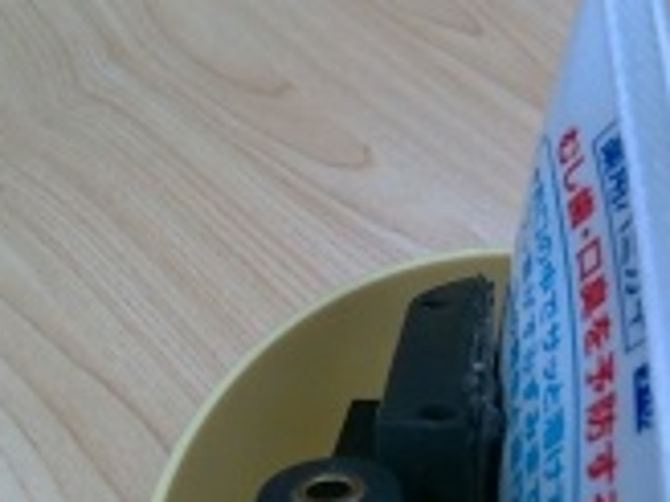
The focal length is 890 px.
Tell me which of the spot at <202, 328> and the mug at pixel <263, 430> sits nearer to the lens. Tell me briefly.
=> Closer: the mug at pixel <263, 430>
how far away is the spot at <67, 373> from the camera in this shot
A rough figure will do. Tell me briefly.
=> Close to 10 in.
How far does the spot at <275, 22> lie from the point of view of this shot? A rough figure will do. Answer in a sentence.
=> It's 12 in away.
